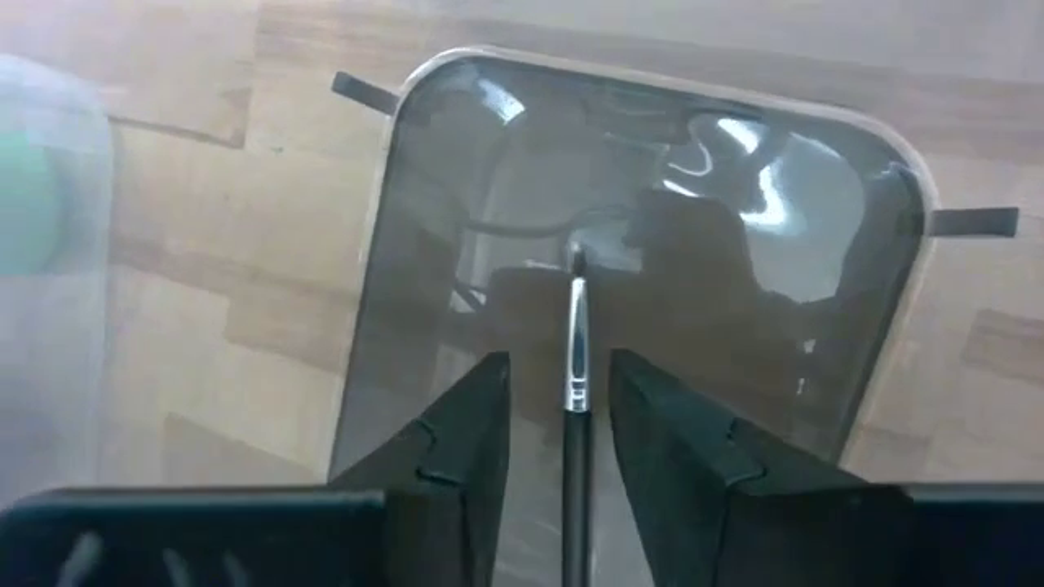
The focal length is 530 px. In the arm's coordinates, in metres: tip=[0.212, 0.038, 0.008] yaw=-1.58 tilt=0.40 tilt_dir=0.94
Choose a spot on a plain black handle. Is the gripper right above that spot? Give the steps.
Plain black handle: pixel (578, 418)
Where the gripper would land: (589, 361)
Offset right in the image ≈ -0.002 m
Offset up in the image ≈ -0.014 m
Image right, in the arm's axes = (cos(yaw), sin(yaw)) = (cos(-1.58), sin(-1.58)) = (-0.009, -1.000)
Image up, in the arm's axes = (-sin(yaw), cos(yaw)) = (1.000, -0.009)
Move = offset right × image right + offset up × image up = -0.002 × (-0.009, -1.000) + (-0.014) × (1.000, -0.009) = (-0.014, 0.002) m
New position = tip + move = (0.212, 0.038) + (-0.014, 0.002) = (0.198, 0.040) m
Length of the move = √((-0.014)² + 0.002²) = 0.014 m
Lined up (within 0.02 m)? 0.014 < 0.02, so yes
